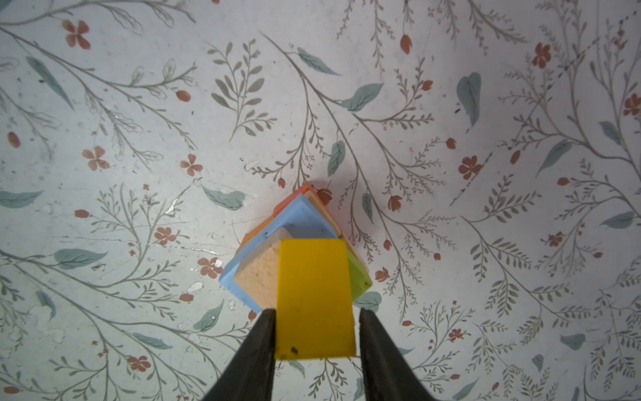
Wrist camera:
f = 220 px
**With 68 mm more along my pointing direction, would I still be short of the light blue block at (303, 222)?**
no

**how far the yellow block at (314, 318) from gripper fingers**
about 0.014 m

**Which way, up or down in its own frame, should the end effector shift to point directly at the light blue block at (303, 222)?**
up

